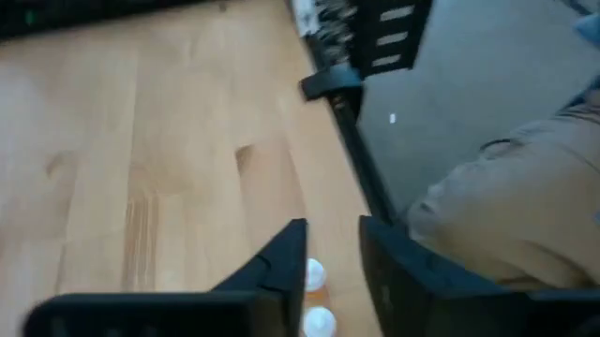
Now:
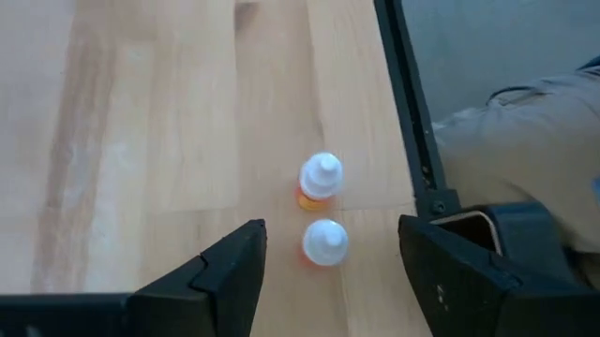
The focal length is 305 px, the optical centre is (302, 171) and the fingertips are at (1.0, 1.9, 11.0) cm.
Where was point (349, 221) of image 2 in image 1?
[338, 303]
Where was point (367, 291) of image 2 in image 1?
out of view
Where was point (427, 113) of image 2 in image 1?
[390, 201]
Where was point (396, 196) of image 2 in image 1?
[360, 275]
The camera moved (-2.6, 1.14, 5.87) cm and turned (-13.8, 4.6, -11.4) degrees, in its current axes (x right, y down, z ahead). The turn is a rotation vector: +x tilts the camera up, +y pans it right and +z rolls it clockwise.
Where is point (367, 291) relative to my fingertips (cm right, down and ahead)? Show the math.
In image 1: out of view, so can't triangulate
Depth ≈ 14.6 cm
Right of the camera = (x - centre x) × depth / focal length = (367 - 302) × 14.6 / 305 = 3.1 cm
Down from the camera = (y - centre y) × depth / focal length = (291 - 171) × 14.6 / 305 = 5.7 cm
From the fingertips = (right, down, depth) - fingertips = (3.1, 5.7, 14.6) - (1.0, 1.9, 11.0) = (2.1, 3.8, 3.6) cm
Between the fingers? no
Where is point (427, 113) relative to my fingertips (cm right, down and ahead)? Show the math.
In image 1: (390, 201)
Lens distortion: small
With the camera's turn undone = (390, 201) rotated by (13.8, -4.6, 11.4) degrees = (364, 142)
Shift in x = 364 - 427 = -63 px
Pixels from centre = 364 - 302 = 62 px
Depth = (focal length × move right - pixels from centre × move ahead) / shift = (305 × (-2.6) - 62 × 5.87) / (-63) = (-793 - 363.94) / (-63) = -1156.94 / (-63) = 18.4 cm
Right of the camera = (x - centre x) × depth / focal length = (427 - 302) × 18.4 / 305 = 7.5 cm
Down from the camera = (y - centre y) × depth / focal length = (113 - 171) × 18.4 / 305 = -3.5 cm
From the fingertips = (right, down, depth) - fingertips = (7.5, -3.5, 18.4) - (1.0, 1.9, 11.0) = (6.5, -5.4, 7.4) cm
Between the fingers? no
